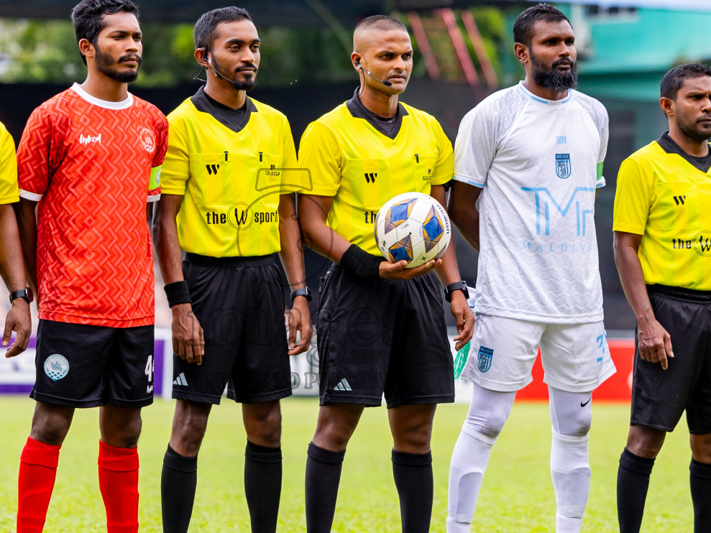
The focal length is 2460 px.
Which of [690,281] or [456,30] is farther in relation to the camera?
[456,30]

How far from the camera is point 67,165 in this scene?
29.1ft

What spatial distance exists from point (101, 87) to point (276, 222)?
879mm

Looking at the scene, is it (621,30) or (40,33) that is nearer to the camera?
(621,30)

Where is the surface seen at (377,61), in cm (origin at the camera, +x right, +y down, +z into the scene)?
(9, -79, 943)

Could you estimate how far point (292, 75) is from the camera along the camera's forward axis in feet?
185

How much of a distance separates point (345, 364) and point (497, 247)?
31.9 inches

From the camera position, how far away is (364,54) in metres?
9.53

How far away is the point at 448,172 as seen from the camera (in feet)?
32.2

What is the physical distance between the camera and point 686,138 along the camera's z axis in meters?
10.1

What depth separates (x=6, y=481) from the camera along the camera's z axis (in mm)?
16146

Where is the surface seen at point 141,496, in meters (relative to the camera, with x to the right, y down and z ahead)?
(-1.31, 1.41, 15.11)

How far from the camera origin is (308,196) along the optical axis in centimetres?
943

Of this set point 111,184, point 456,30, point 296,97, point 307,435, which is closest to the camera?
point 111,184

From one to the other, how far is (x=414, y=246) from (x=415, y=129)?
864 millimetres

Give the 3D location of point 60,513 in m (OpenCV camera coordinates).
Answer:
(-1.62, 1.36, 13.50)

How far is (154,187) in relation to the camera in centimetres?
913

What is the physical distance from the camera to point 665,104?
1040 centimetres

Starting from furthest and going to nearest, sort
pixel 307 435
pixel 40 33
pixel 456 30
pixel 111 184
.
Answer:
1. pixel 40 33
2. pixel 456 30
3. pixel 307 435
4. pixel 111 184

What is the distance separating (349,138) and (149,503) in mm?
5654

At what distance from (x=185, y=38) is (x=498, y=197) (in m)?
50.9

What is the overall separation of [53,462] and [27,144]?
116 cm

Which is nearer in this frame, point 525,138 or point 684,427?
point 525,138
